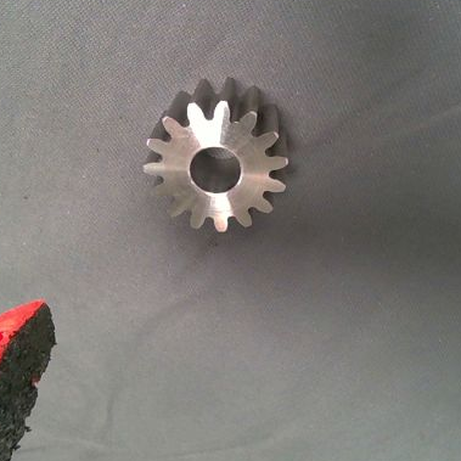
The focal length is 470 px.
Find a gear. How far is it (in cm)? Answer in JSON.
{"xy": [219, 141], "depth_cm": 13.1}
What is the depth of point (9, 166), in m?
0.167
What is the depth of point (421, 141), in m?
0.154
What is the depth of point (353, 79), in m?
0.145
